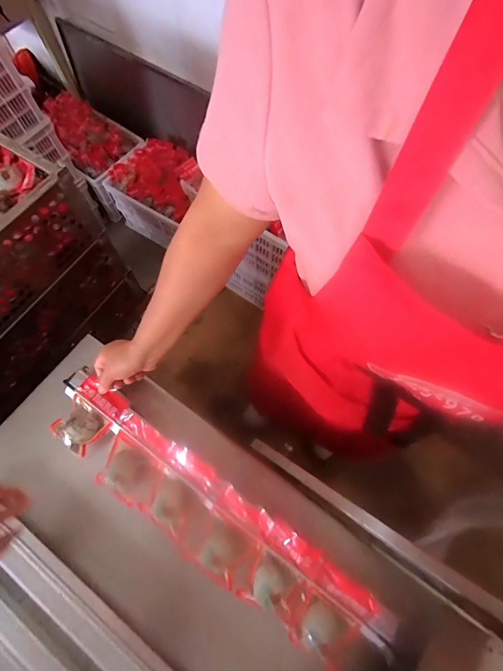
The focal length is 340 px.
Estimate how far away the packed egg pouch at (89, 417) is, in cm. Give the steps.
Edge pixels: (115, 389), (63, 443)
Real size ≈ 12.3 cm
Size in pixels = sqrt((115 - 63)^2 + (443 - 389)^2) = 75 px
Depth = focal length * real size / size in pixels = 340 * 12.3 / 75 = 55.8 cm
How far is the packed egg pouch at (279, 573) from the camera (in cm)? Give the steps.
Edge pixels: (262, 545), (308, 610)
Real size ≈ 11.2 cm
Size in pixels = sqrt((308 - 262)^2 + (610 - 545)^2) = 80 px
Depth = focal length * real size / size in pixels = 340 * 11.2 / 80 = 47.6 cm
